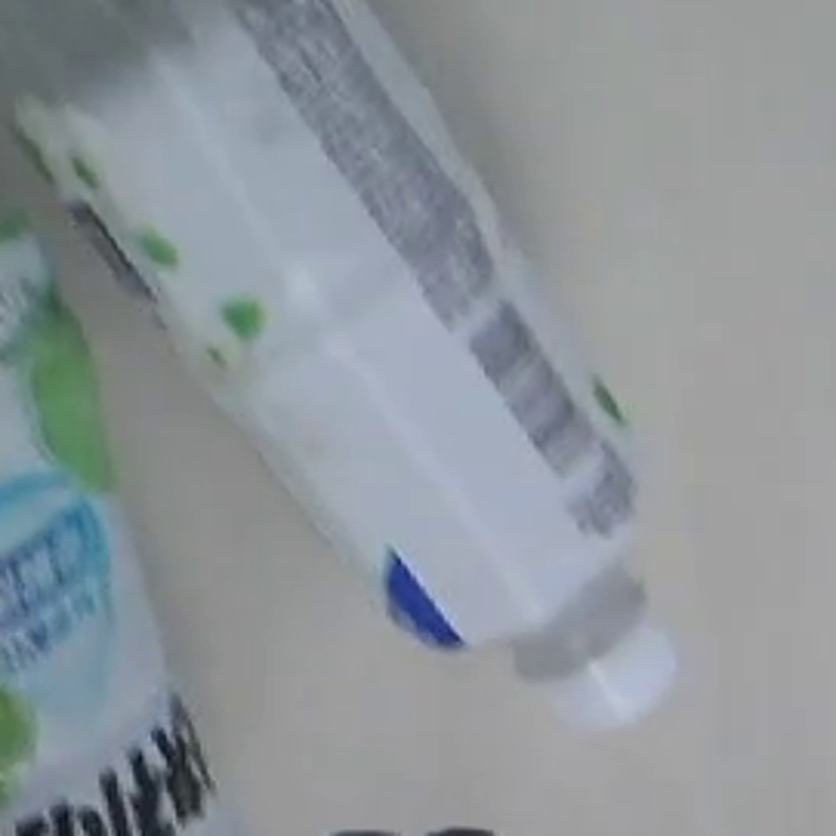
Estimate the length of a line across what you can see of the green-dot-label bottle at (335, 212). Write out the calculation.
Physical span ≈ 5.9 cm
Edge pixels: (175, 338), (445, 127)
Span in the image = √((445 - 175)² + (338 - 127)²) = 343 px
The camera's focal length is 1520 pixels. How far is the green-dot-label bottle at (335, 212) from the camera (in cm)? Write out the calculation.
Distance = focal length × physical span / span in the image = 1520 × 5.9 / 343 = 26.1 cm
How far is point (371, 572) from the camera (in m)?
0.28
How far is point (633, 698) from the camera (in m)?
0.31
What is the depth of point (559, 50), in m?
0.33
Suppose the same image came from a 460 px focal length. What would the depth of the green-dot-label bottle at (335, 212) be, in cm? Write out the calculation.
Distance = focal length × physical span / span in the image = 460 × 5.9 / 343 = 7.9 cm
